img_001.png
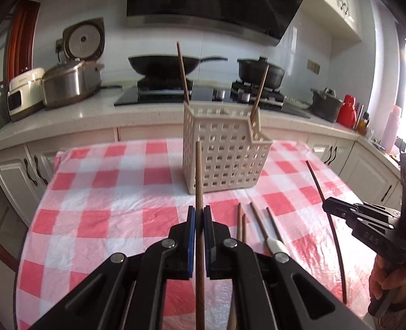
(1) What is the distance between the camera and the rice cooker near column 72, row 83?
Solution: ~17.1in.
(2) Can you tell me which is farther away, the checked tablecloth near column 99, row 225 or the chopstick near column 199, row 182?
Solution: The checked tablecloth.
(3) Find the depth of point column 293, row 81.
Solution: ~41.5in.
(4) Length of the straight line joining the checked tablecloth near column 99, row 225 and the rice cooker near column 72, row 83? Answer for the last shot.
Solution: ~23.1in.
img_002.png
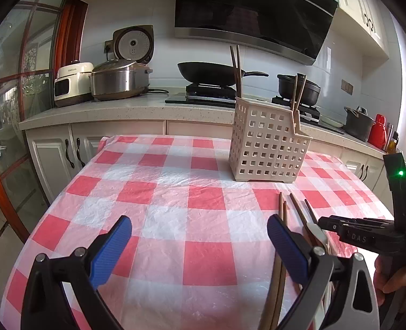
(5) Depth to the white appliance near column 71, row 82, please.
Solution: ~21.6in.
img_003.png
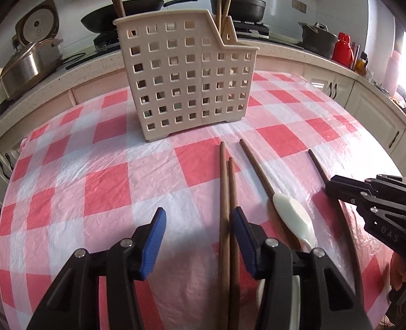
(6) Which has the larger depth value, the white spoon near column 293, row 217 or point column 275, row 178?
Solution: Point column 275, row 178.
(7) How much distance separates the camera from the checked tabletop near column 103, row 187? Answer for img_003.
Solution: ~6.0in.
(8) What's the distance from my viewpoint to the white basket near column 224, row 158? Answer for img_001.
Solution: ~10.4in.
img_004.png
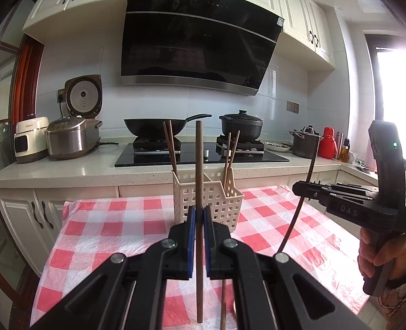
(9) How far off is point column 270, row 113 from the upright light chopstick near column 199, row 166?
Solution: ~53.1in.
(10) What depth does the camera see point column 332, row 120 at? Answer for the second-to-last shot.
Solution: ~10.0in.
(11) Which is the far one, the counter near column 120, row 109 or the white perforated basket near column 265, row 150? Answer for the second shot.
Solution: The counter.
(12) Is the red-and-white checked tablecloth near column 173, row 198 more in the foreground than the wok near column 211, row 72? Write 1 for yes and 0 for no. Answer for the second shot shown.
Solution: 1
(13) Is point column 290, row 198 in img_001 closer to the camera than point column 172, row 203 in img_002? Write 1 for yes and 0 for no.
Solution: 0
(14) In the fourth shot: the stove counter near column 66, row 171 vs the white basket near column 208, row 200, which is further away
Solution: The stove counter.
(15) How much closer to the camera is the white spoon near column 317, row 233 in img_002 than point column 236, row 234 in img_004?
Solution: 8.2in.
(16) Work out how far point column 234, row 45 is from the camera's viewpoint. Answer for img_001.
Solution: ~32.7in.
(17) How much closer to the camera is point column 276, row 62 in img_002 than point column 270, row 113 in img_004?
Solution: 15.6in.
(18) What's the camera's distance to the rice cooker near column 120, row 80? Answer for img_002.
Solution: ~22.7in.
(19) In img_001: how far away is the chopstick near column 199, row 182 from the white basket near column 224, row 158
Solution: ~4.9in.
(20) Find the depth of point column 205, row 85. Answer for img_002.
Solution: ~25.5in.
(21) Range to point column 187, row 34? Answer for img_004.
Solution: ~26.8in.
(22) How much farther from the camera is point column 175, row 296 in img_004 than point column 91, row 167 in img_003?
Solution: 1.4in.
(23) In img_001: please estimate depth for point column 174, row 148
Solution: ~16.8in.
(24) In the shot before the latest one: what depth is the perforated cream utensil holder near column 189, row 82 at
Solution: ~6.2in.
